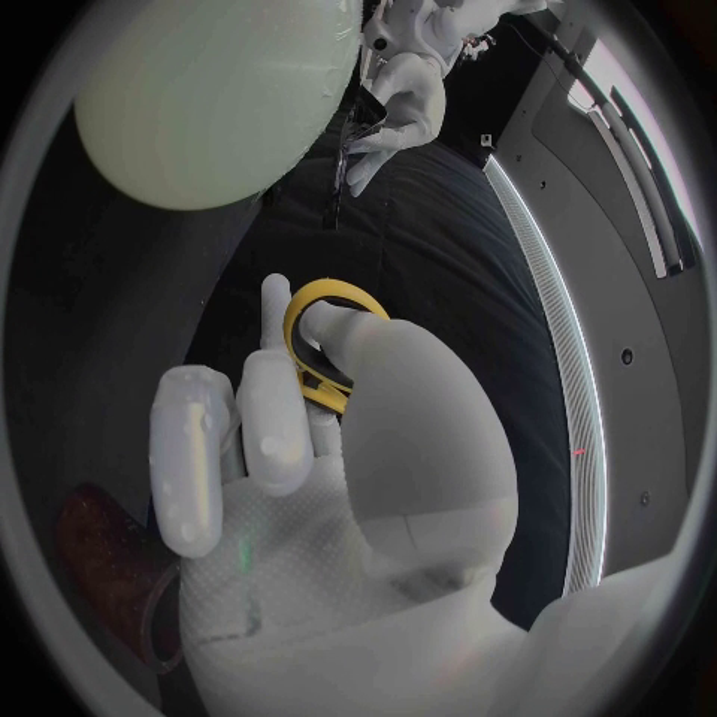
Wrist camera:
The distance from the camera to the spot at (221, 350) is 49.1 centimeters.
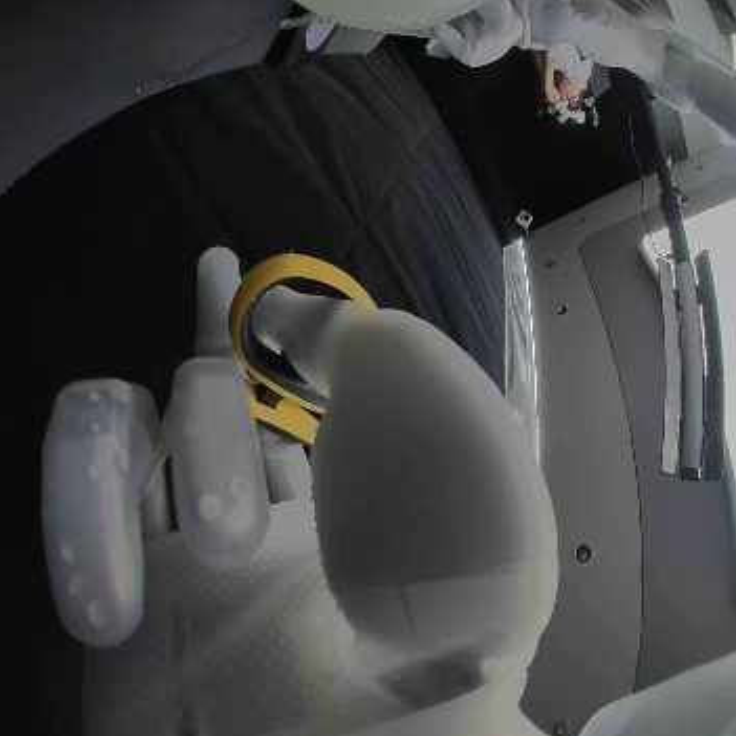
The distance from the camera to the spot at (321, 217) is 72.8 centimeters.
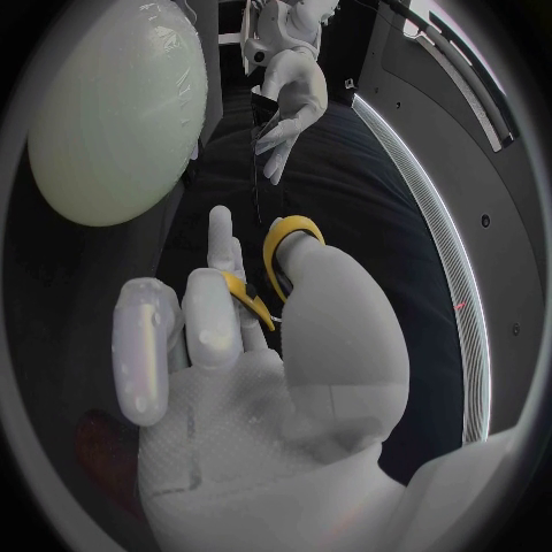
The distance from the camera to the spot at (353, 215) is 80.7 centimeters.
